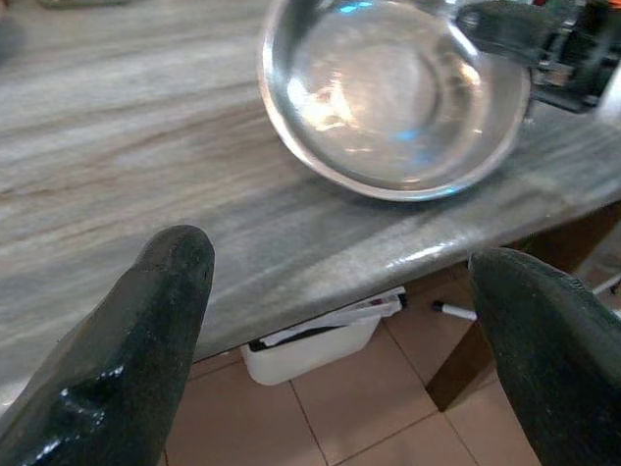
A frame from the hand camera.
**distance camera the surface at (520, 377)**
77 millimeters

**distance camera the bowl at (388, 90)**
243 millimeters

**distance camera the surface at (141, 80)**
281 millimeters

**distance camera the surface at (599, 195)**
226 millimeters

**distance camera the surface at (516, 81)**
225 millimeters

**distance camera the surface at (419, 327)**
962 millimeters

